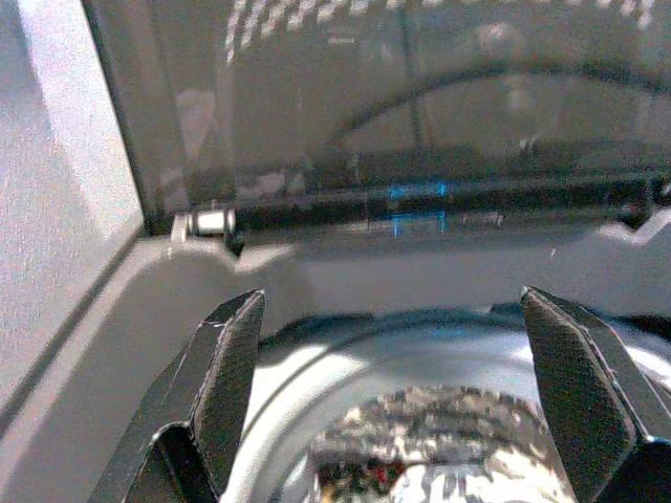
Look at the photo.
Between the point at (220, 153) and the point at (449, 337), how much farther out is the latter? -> 0.081 m
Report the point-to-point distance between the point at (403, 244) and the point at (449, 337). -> 0.137 m
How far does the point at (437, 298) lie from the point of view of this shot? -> 0.353 m
